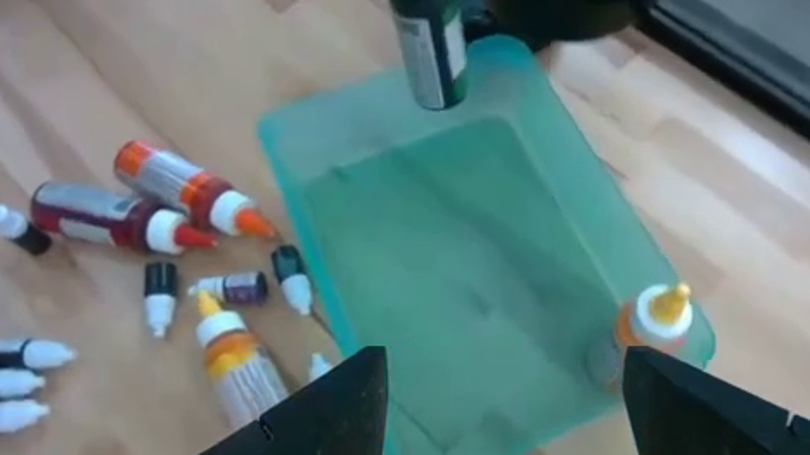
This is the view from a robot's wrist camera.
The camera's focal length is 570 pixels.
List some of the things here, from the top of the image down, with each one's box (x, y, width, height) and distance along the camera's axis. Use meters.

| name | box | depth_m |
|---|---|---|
| orange glue bottle | [114, 140, 161, 99] | 0.367 |
| dark red bottle | [31, 182, 185, 72] | 0.358 |
| small black dropper bottle | [144, 261, 34, 78] | 0.360 |
| small purple bottle | [189, 272, 79, 32] | 0.355 |
| orange glue bottle | [587, 282, 107, 106] | 0.264 |
| clear bottle yellow cap | [649, 282, 43, 43] | 0.260 |
| orange glue bottle | [196, 291, 93, 138] | 0.314 |
| clear bottle yellow cap | [196, 291, 52, 57] | 0.333 |

